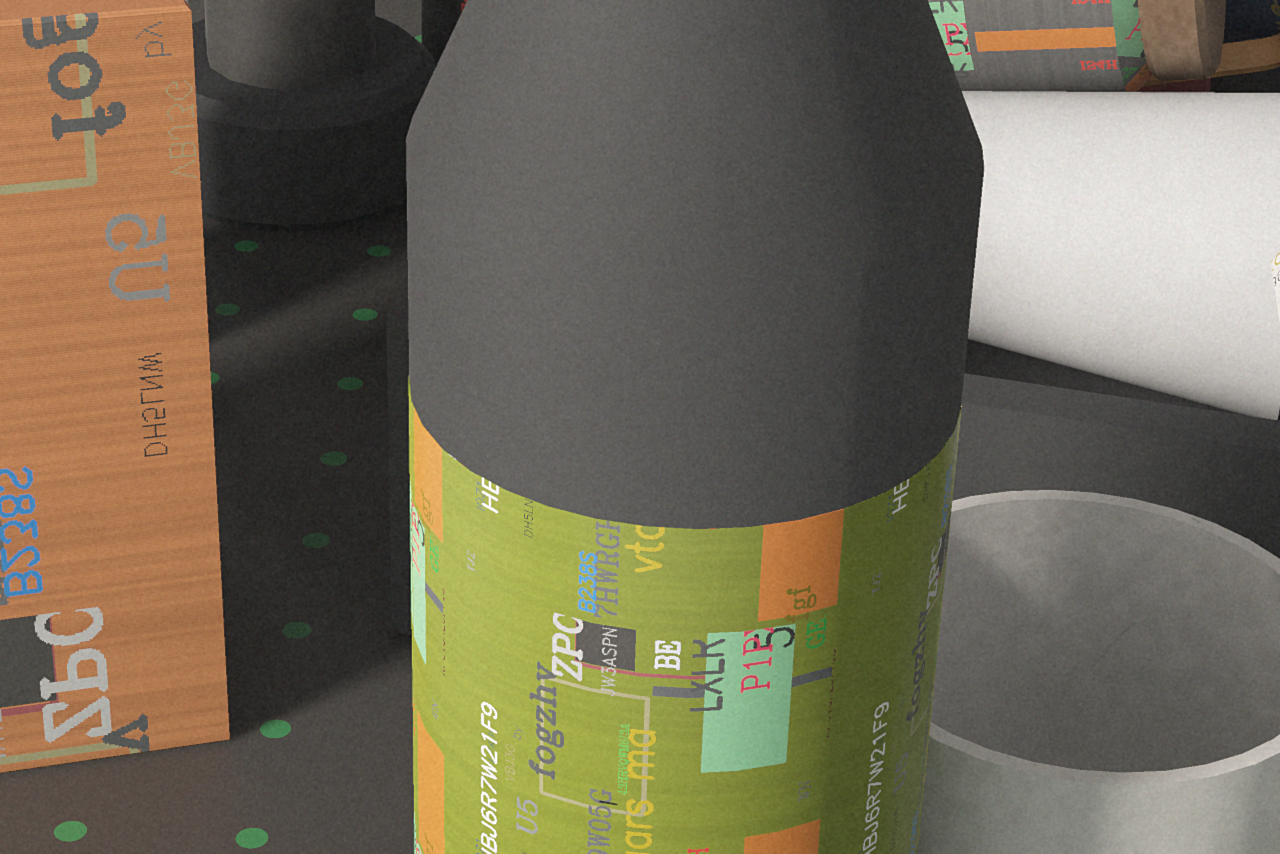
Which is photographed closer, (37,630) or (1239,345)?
(37,630)

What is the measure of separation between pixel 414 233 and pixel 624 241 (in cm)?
3.9

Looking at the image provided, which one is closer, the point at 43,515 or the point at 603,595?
the point at 603,595

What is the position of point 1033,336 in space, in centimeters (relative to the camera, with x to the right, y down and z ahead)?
(9.0, -2.1, 67.6)

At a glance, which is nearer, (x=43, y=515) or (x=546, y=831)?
(x=546, y=831)

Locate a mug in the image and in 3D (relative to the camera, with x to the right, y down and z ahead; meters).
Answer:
(1103, 682), at (0.085, 0.047, 0.539)

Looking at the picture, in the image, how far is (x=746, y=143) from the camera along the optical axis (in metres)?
0.354

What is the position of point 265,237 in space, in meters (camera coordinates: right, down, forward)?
(-0.097, -0.049, 0.764)

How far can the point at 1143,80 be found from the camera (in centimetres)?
69.6

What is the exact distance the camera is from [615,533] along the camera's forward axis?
37.6cm

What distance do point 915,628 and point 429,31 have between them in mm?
442

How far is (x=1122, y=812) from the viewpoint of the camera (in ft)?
1.487

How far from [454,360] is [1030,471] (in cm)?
20.3

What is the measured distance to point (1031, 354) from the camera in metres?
0.688

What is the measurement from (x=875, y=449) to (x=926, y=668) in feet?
0.160

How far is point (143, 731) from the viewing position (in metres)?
0.572

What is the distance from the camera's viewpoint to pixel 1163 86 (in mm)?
808

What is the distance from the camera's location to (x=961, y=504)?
0.518m
